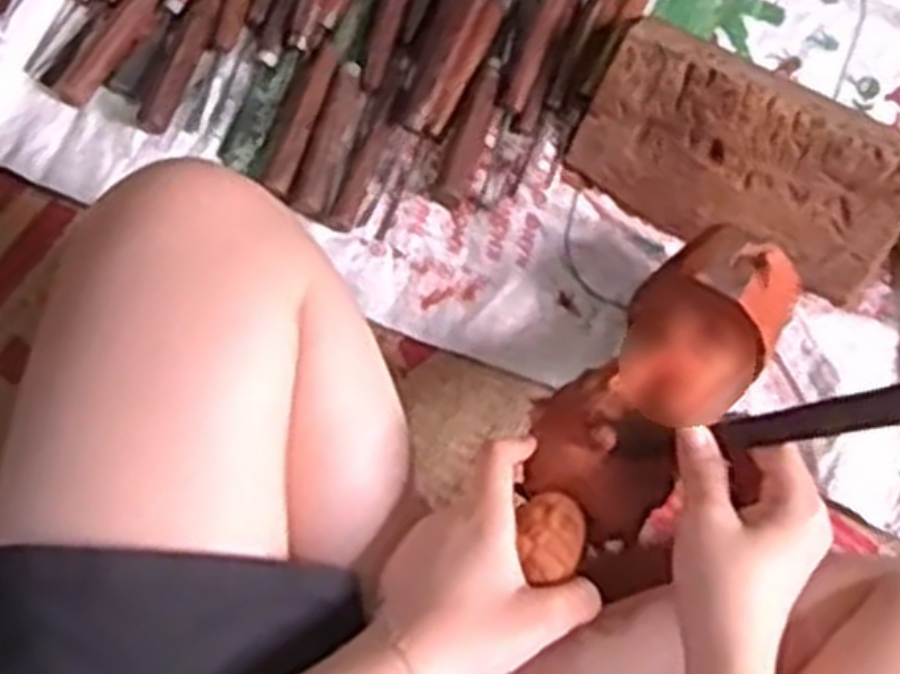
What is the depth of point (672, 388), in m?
0.629
